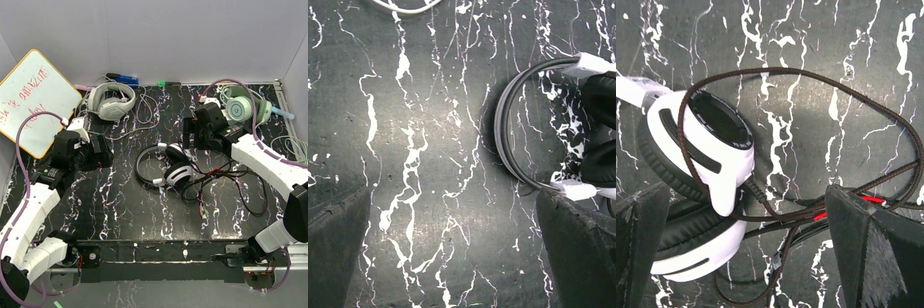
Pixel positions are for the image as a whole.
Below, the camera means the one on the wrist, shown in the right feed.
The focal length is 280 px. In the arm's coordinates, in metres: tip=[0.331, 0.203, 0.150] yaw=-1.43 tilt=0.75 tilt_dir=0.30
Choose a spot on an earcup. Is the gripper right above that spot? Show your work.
Earcup: pixel (709, 141)
Spot straight below the gripper: (770, 156)
Offset right in the image ~ -0.036 m
Offset up in the image ~ 0.022 m
Image right, in the arm's axes = (cos(yaw), sin(yaw)) = (cos(-1.43), sin(-1.43)) = (0.140, -0.990)
Image up, in the arm's axes = (-sin(yaw), cos(yaw)) = (0.990, 0.140)
Move = offset right * image right + offset up * image up = -0.036 * (0.140, -0.990) + 0.022 * (0.990, 0.140) = (0.017, 0.039) m
Target = tip + move = (0.331, 0.203) + (0.017, 0.039) = (0.348, 0.242) m
Distance to move = sqrt(0.017**2 + 0.039**2) = 0.043 m
Lined up (within 0.02 m)? 0.043 >= 0.02, so no
